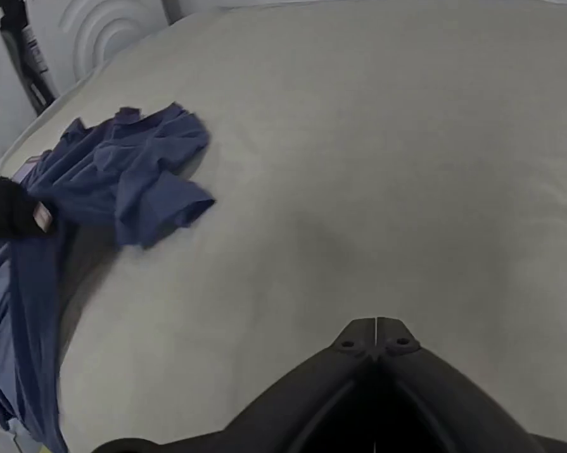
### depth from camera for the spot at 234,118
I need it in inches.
Close to 19.2in.

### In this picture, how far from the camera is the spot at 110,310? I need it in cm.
It's about 32.4cm away.

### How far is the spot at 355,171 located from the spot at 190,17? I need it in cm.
Roughly 110.7cm.

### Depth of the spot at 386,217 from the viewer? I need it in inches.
About 11.7in from the camera.

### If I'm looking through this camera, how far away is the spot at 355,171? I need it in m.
0.348m, roughly.

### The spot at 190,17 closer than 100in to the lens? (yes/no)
yes

